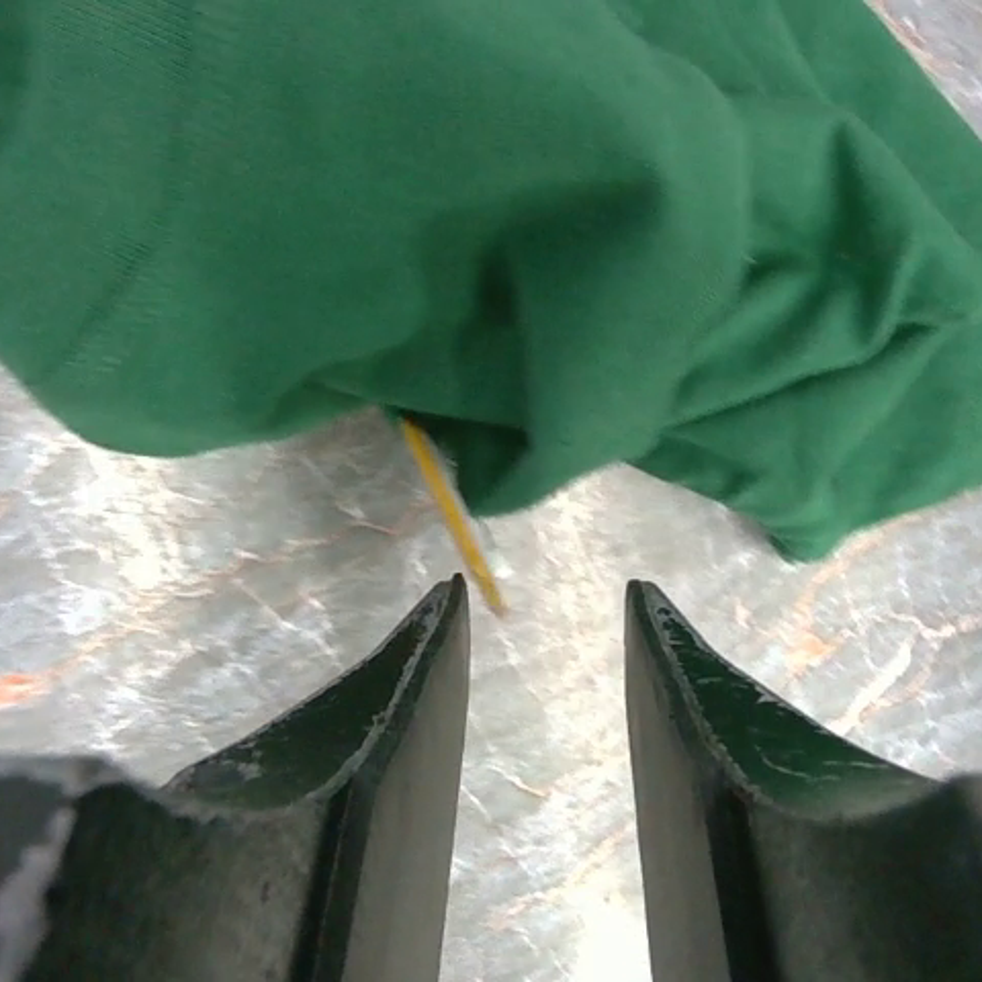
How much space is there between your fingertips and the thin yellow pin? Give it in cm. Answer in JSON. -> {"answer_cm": 6.0}
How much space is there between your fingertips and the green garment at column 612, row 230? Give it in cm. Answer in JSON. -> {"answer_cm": 6.2}
